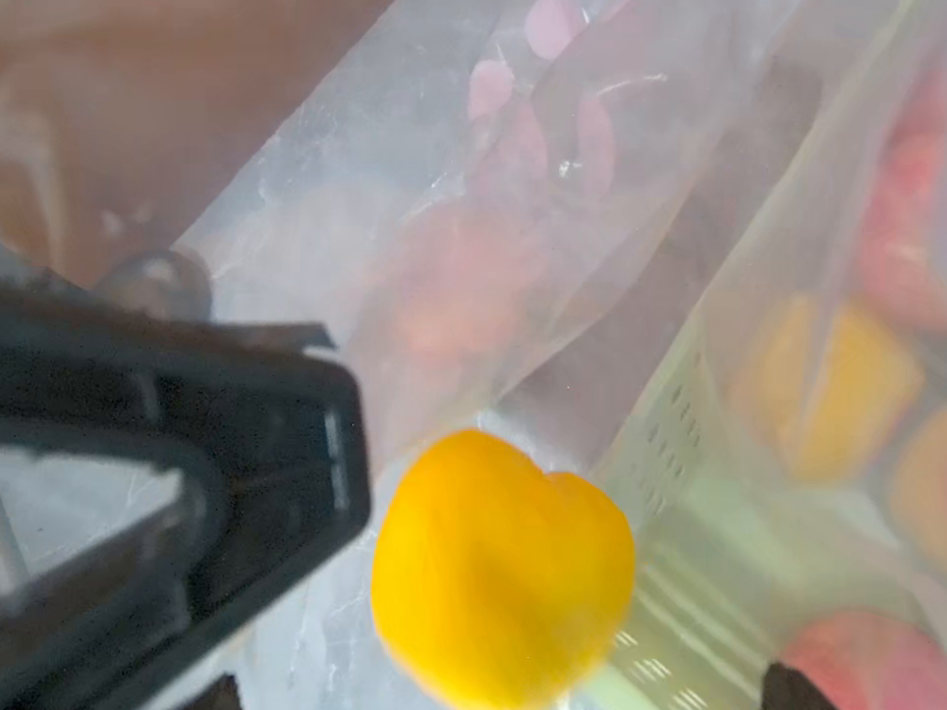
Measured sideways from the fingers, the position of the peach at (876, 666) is 11 centimeters to the right.
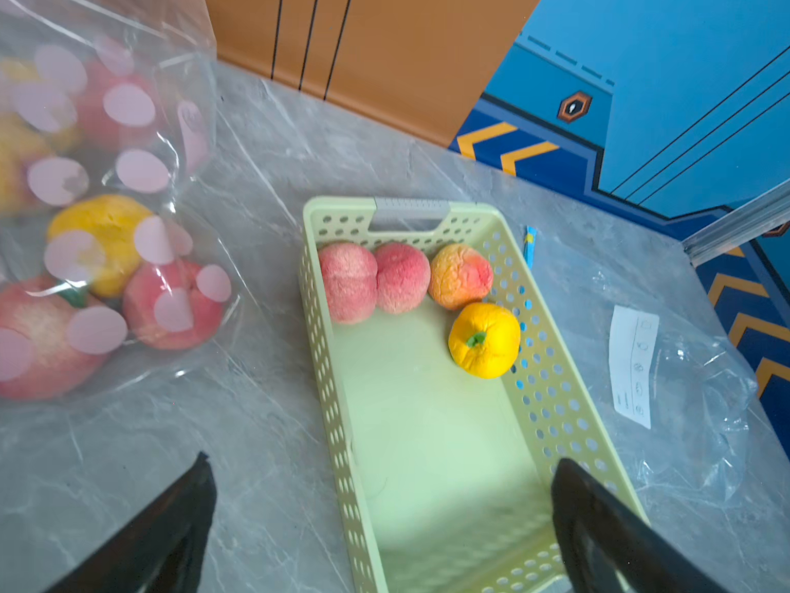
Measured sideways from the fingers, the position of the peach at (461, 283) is 7 centimeters to the right.
